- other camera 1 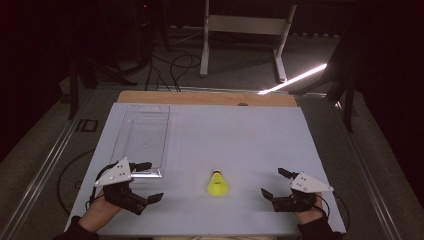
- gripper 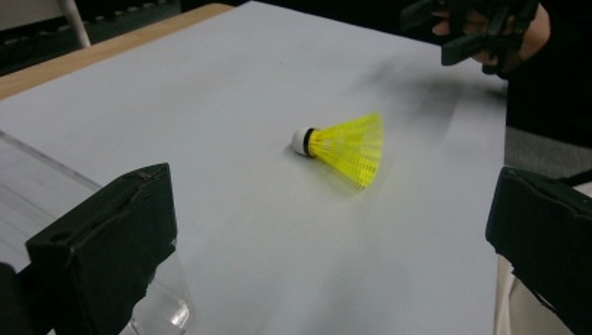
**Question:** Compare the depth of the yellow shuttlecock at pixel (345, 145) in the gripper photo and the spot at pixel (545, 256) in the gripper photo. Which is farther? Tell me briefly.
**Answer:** I'd go with the yellow shuttlecock at pixel (345, 145) in the gripper photo.

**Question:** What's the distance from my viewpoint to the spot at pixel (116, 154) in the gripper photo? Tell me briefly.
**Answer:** The spot at pixel (116, 154) in the gripper photo sits about 11.4 inches away.

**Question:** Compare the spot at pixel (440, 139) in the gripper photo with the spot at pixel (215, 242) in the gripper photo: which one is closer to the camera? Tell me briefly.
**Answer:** The spot at pixel (215, 242) in the gripper photo is closer.

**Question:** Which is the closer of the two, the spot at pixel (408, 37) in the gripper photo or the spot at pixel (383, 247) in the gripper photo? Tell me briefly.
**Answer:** The spot at pixel (383, 247) in the gripper photo is closest.

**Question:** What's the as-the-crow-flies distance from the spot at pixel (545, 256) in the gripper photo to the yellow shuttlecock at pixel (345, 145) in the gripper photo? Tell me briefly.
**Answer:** Around 8.5 inches.

